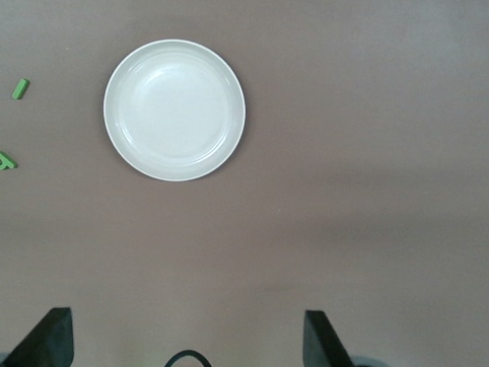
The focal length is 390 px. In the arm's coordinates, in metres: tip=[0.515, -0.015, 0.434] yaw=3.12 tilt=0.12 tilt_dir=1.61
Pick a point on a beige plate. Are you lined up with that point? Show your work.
Beige plate: pixel (175, 109)
Where the gripper would land: (205, 148)
Offset right in the image ~ -0.042 m
Offset up in the image ~ 0.058 m
Image right, in the arm's axes = (cos(yaw), sin(yaw)) = (cos(3.12), sin(3.12)) = (-1.000, 0.022)
Image up, in the arm's axes = (-sin(yaw), cos(yaw)) = (-0.022, -1.000)
Move = offset right * image right + offset up * image up = -0.042 * (-1.000, 0.022) + 0.058 * (-0.022, -1.000) = (0.041, -0.059) m
New position = tip + move = (0.515, -0.015) + (0.041, -0.059) = (0.556, -0.074) m
Length of the move = sqrt(0.041**2 + (-0.059)**2) = 0.072 m
Lined up (within 0.02 m)? 0.072 >= 0.02, so no
